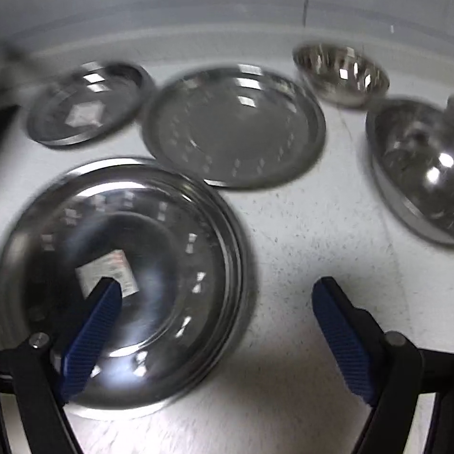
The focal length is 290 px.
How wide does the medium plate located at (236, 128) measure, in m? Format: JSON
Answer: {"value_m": 0.182}
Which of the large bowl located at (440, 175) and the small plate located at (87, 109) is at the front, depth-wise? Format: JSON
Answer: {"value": "large bowl"}
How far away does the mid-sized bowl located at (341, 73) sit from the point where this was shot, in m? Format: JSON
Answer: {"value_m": 0.337}
